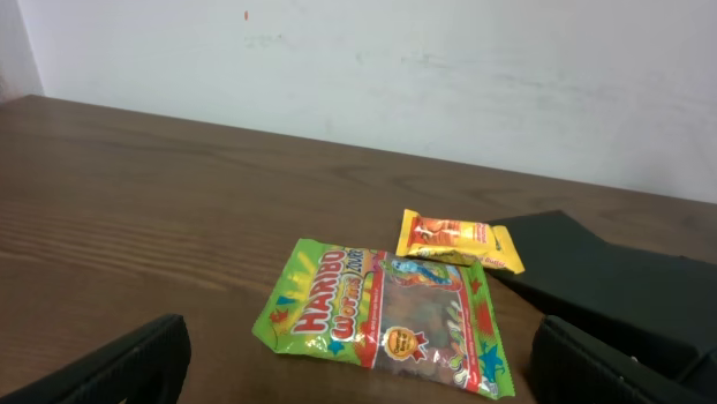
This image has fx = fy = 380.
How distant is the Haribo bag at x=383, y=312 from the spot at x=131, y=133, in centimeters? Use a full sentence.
The Haribo bag at x=383, y=312 lies at a distance from the spot at x=131, y=133 of about 47.1 centimeters.
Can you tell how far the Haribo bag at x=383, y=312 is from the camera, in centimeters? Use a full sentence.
The Haribo bag at x=383, y=312 is at a depth of 29.5 centimeters.
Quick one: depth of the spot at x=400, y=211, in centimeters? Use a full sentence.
The spot at x=400, y=211 lies at roughly 46.3 centimeters from the camera.
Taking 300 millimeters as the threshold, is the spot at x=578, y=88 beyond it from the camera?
Yes
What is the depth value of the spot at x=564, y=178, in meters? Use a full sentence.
From the lens, the spot at x=564, y=178 is about 0.619 meters away.
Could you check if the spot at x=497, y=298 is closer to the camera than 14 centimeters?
No
